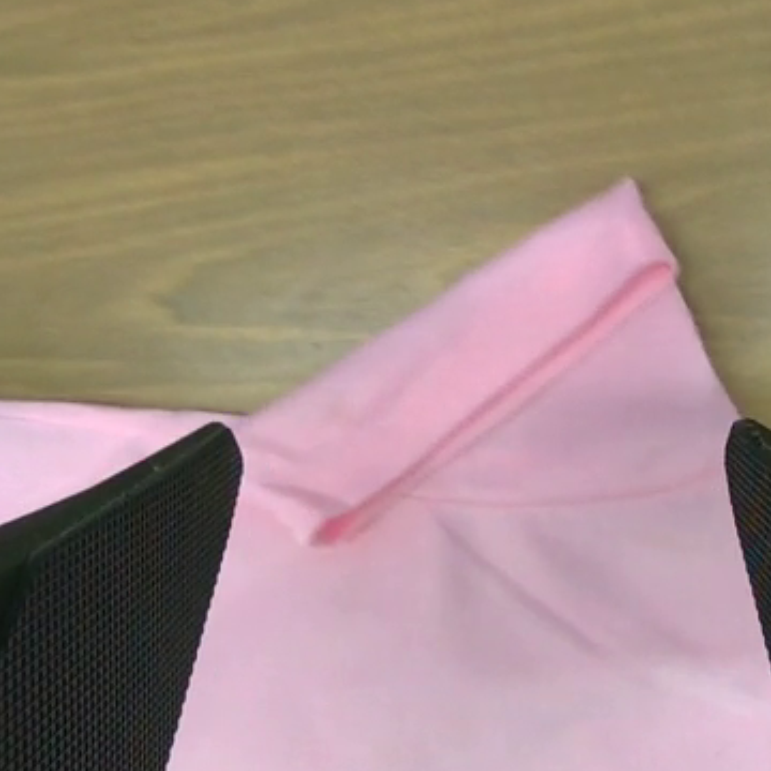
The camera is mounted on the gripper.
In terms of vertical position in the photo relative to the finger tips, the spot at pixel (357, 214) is further up.
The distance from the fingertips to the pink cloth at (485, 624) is 14.3 cm.
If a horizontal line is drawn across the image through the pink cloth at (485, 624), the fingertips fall above it.
